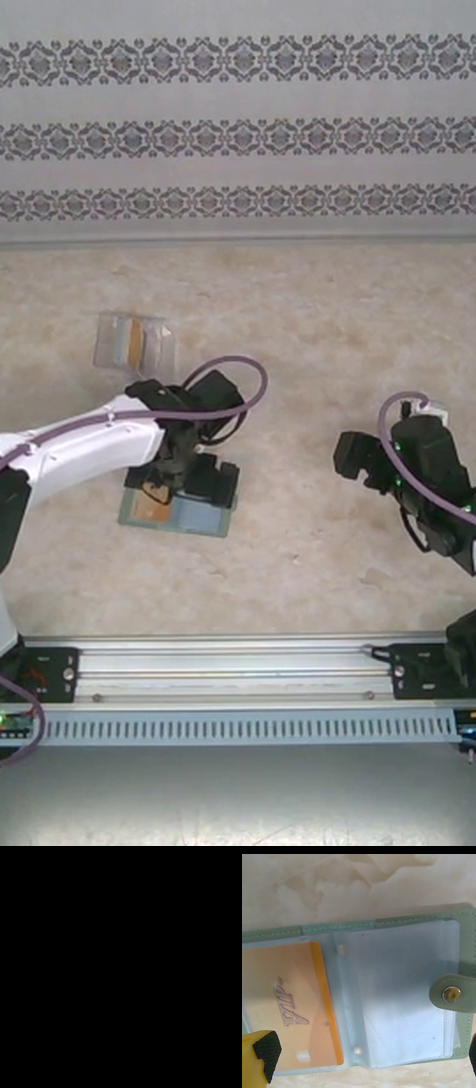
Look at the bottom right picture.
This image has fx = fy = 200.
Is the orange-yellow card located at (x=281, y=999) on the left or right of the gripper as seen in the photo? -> left
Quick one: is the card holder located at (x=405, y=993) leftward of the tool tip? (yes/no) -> no
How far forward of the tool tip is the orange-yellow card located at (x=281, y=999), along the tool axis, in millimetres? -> 38 mm
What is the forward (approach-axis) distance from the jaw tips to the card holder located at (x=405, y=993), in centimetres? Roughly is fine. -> 4 cm
